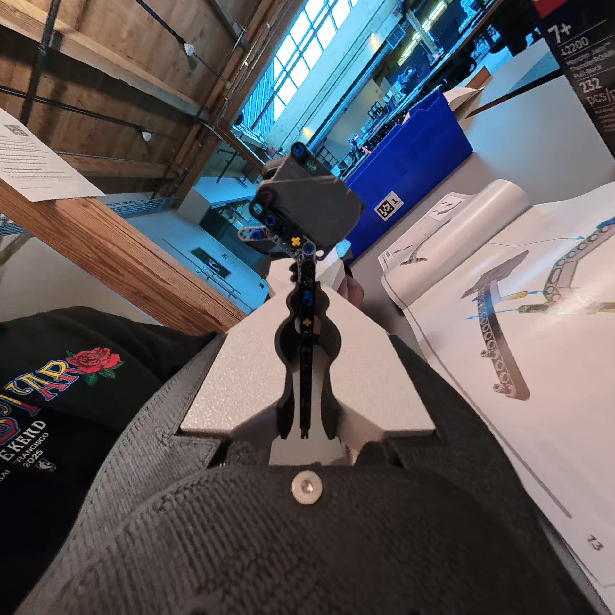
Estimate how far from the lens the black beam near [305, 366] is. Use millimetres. roughly 134mm
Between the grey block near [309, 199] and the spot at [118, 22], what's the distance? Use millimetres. roughly 4221mm
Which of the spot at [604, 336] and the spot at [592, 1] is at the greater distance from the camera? the spot at [592, 1]
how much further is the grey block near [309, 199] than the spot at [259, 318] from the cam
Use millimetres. roughly 24mm
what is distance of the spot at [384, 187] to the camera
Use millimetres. roughly 421mm
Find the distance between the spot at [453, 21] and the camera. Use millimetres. roughly 3336mm
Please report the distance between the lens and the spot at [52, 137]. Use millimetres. roughly 2892mm
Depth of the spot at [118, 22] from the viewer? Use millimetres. roughly 2612mm
